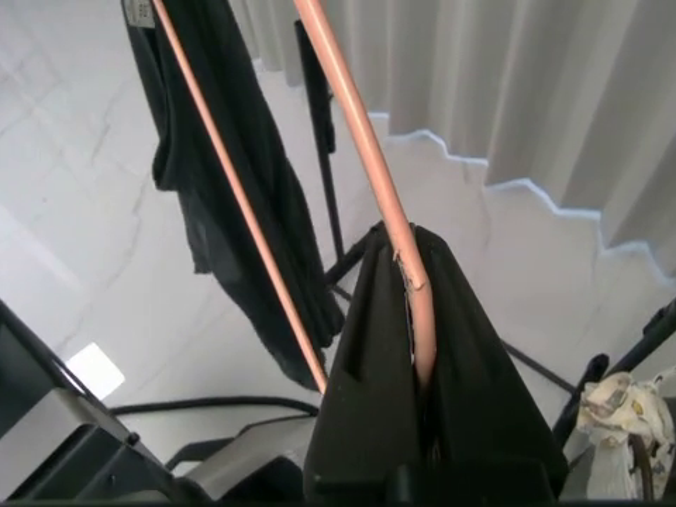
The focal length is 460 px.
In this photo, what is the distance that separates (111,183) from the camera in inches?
66.33

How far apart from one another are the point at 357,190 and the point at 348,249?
0.832ft

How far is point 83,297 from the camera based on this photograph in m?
1.40

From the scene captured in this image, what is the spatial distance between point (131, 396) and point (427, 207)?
1018 millimetres

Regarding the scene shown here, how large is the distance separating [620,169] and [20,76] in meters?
2.52

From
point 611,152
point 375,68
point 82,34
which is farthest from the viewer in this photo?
point 82,34

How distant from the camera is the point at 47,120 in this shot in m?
1.95

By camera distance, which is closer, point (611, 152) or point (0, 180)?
point (611, 152)

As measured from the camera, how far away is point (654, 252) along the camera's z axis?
1271 millimetres

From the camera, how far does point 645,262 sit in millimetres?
1276

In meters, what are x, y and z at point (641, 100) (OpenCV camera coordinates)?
(0.735, -0.371, 1.053)

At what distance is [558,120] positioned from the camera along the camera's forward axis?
1252mm

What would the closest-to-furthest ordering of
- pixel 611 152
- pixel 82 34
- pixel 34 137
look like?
pixel 611 152 → pixel 34 137 → pixel 82 34

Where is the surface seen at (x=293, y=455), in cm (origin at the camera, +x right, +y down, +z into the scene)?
(-8.2, 37.5, 84.8)

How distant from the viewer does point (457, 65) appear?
1359mm

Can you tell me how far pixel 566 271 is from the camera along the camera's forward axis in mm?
1294

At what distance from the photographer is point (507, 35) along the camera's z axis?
1205 millimetres

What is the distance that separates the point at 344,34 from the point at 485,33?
1.802 feet

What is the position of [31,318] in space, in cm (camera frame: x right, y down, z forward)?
(-89.4, 19.2, 137.2)

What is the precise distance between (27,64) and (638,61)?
2.54 meters

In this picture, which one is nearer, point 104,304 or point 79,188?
point 104,304

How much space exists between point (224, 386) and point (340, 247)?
477mm
